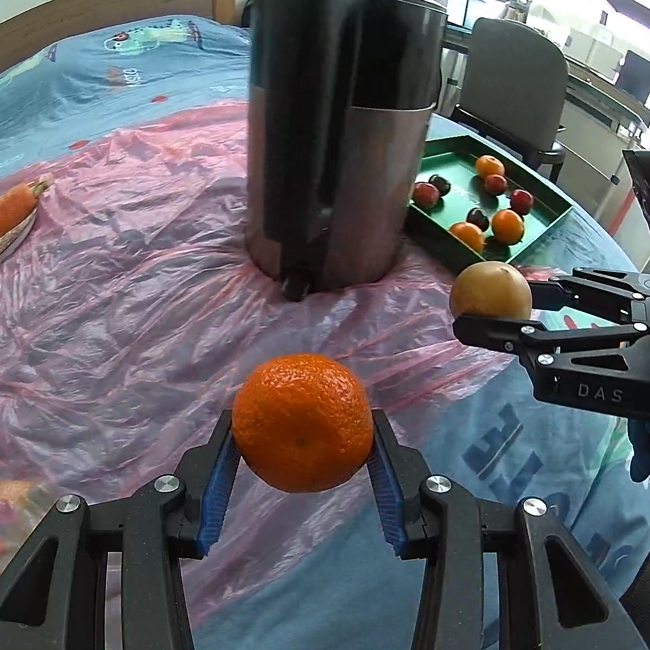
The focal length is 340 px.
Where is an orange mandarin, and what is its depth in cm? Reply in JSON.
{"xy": [303, 421], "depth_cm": 9.1}
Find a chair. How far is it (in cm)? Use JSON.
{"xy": [515, 84], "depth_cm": 76.3}
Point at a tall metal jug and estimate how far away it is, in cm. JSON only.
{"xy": [336, 140], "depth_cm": 17.5}
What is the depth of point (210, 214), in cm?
31.5
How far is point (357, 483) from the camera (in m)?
0.186
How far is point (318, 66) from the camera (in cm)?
13.7
